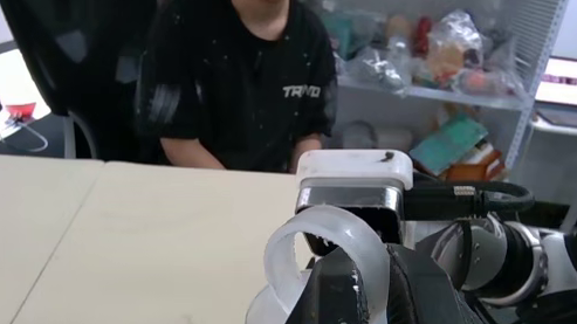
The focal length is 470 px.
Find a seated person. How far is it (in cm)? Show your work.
Position in the image: (244, 61)
Endpoints: (143, 58), (334, 58)
Size in the image = 334 - 143 = 191 px
Physical size: about 42.4 cm
Depth = focal length * physical size / size in the image = 470 * 42.4 / 191 = 104.3 cm
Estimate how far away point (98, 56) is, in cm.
104.3
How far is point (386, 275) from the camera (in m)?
0.094
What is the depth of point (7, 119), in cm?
146.7
